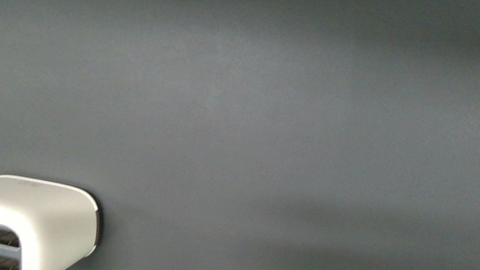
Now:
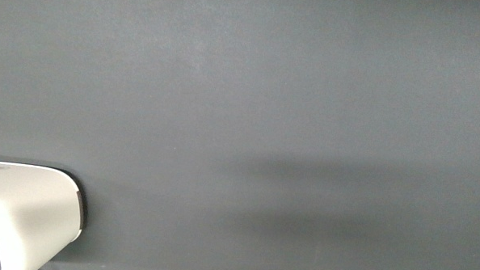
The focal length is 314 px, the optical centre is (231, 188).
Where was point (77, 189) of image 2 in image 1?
[96, 208]
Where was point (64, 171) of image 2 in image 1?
[86, 191]
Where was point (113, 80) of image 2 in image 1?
[137, 115]
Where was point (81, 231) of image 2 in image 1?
[95, 247]
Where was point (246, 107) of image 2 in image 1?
[251, 146]
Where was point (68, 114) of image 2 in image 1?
[96, 142]
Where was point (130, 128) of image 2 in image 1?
[148, 158]
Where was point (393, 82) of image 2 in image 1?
[388, 131]
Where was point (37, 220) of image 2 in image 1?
[58, 232]
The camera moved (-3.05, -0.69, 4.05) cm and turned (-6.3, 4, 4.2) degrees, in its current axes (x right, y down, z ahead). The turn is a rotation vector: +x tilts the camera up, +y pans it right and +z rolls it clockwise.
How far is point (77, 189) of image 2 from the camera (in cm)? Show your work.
Match in image 1: (96, 208)
Lens distortion: small
Corrected for the turn = (96, 208) rotated by (6.3, -4, -4.2) degrees = (70, 185)
Disparity in x = 70 - 77 = -7 px, too small to triangulate
Depth by eye ~ 50.4 cm
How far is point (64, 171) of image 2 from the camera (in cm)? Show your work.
Match in image 1: (86, 191)
Lens distortion: small
Corrected for the turn = (86, 191) rotated by (6.3, -4, -4.2) degrees = (57, 168)
Disparity in x = 57 - 64 = -7 px, too small to triangulate
Depth by eye ~ 51.0 cm
